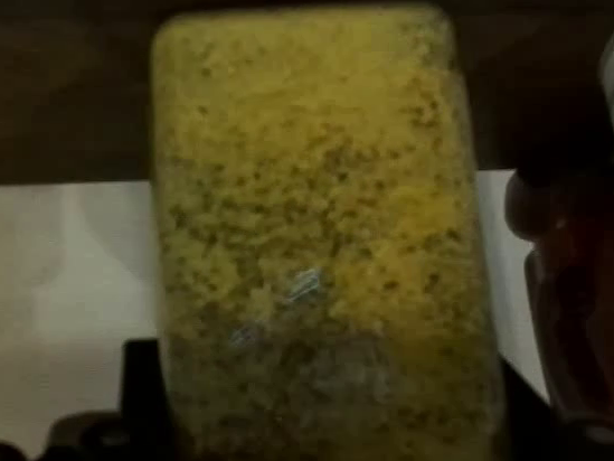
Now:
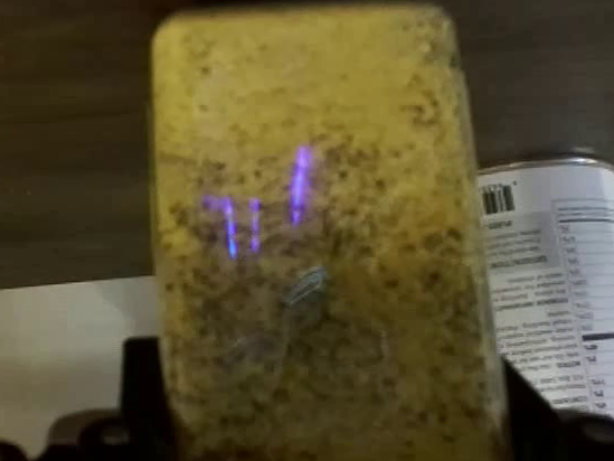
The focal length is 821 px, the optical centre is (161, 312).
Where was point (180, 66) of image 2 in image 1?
moved
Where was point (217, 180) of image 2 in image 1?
moved
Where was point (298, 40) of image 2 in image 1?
moved
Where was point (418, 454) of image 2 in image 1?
moved
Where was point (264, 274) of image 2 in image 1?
moved
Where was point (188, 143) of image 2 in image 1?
moved
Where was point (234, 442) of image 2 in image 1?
moved
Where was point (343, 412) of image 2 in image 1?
moved
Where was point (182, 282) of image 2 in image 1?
moved
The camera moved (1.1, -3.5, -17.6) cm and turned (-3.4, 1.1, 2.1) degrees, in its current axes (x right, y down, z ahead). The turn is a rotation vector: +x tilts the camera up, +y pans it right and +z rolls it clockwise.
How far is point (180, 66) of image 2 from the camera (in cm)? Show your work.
In image 1: it moved, so can't triangulate
Estimated depth: about 14.4 cm
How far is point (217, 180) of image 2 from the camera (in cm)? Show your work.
In image 1: it moved, so can't triangulate
Estimated depth: about 13.8 cm
